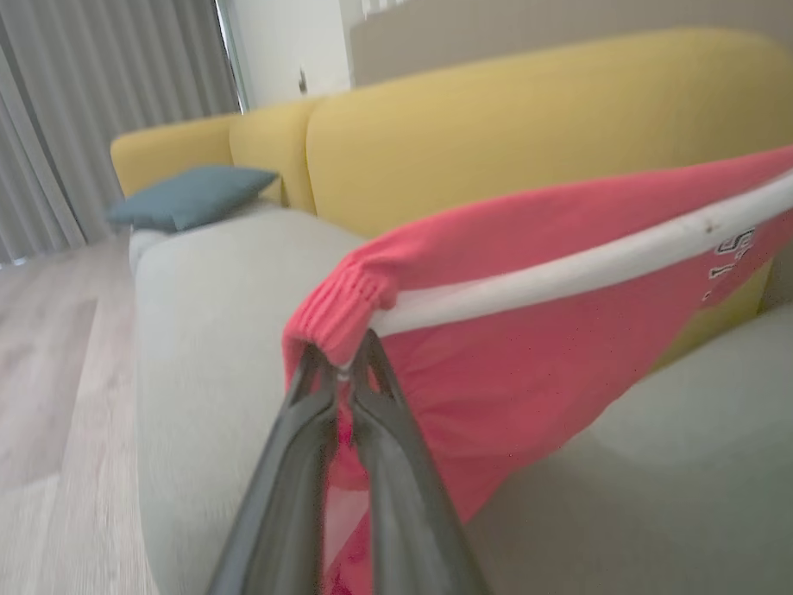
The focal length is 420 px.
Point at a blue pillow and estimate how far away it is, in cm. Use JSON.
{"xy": [189, 200], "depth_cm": 138.8}
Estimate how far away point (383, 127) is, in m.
0.922
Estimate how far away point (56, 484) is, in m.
0.906
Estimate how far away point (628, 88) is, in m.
0.460
